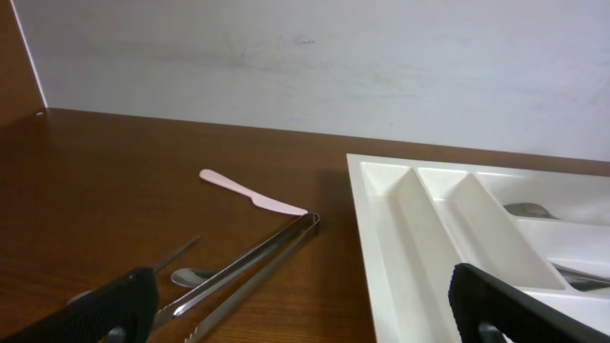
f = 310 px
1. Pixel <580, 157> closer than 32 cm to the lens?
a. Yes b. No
b. No
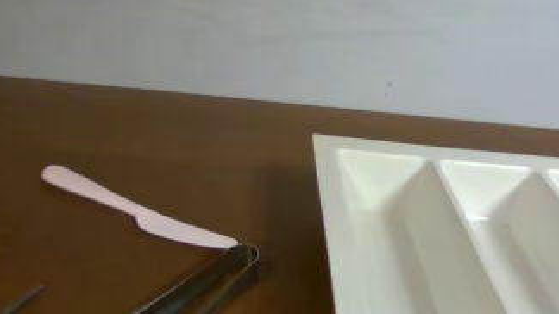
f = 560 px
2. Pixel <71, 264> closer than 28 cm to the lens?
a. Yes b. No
b. No
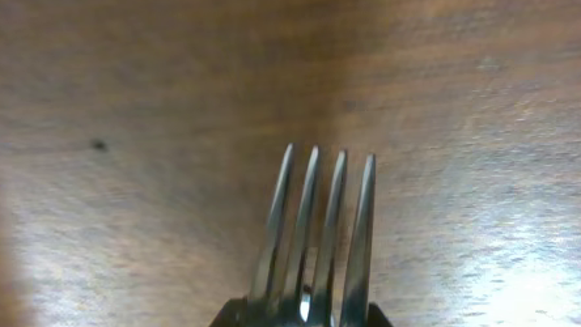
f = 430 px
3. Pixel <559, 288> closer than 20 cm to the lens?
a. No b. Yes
b. Yes
